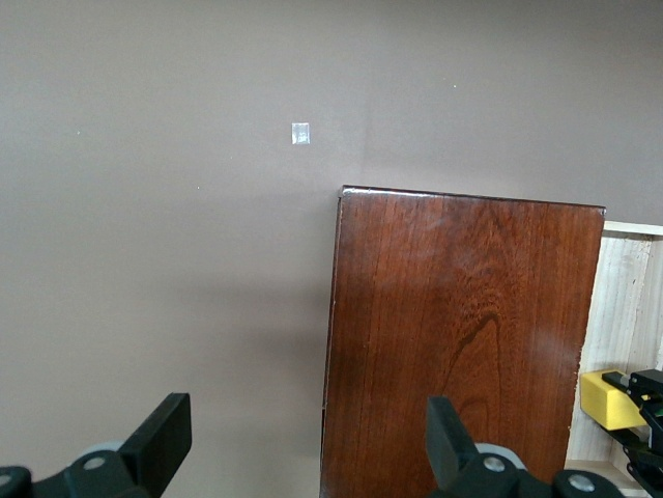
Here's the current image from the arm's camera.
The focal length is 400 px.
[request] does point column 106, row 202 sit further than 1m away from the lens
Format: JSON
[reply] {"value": false}
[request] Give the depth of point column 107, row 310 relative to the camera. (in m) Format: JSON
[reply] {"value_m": 0.603}
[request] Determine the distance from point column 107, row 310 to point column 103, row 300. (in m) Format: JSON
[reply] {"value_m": 0.017}
